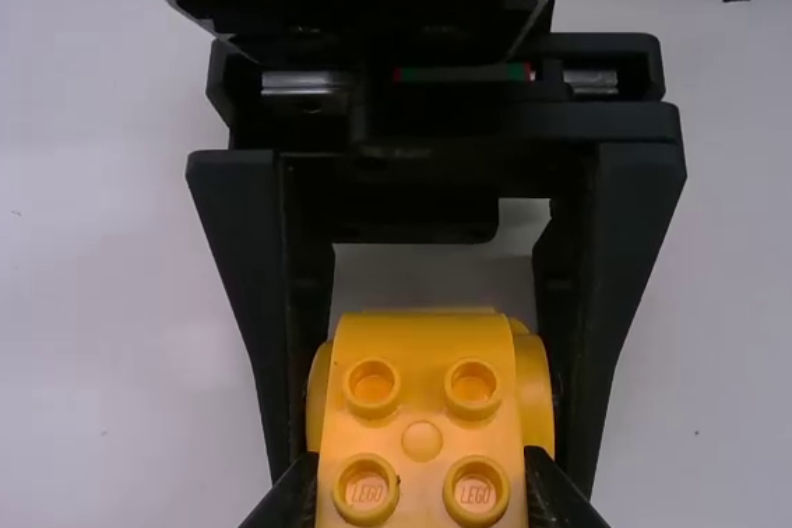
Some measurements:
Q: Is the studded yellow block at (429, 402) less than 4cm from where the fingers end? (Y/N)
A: Y
